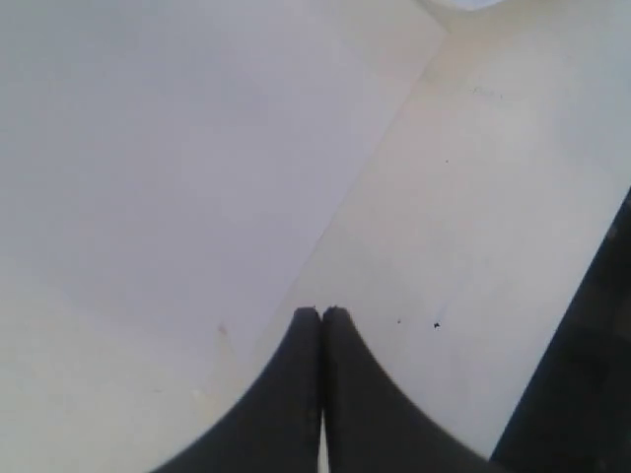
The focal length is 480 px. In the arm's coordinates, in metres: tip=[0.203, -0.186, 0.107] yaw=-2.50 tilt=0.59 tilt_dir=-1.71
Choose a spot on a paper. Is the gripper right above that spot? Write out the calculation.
Paper: pixel (187, 142)
Going straight down, the gripper lands at: (224, 300)
Gap right in the image ≈ -0.017 m
Gap up in the image ≈ 0.065 m
Image right, in the arm's axes = (cos(yaw), sin(yaw)) = (cos(-2.50), sin(-2.50)) = (-0.801, -0.598)
Image up, in the arm's axes = (-sin(yaw), cos(yaw)) = (0.598, -0.801)
Move = gap right · image right + gap up · image up = -0.017 · (-0.801, -0.598) + 0.065 · (0.598, -0.801) = (0.052, -0.042) m
Goal = tip + move = (0.203, -0.186) + (0.052, -0.042) = (0.255, -0.228) m
Distance to move = √(0.052² + (-0.042)²) = 0.067 m
Lined up (within 0.02 m)? 0.067 ≥ 0.02, so no
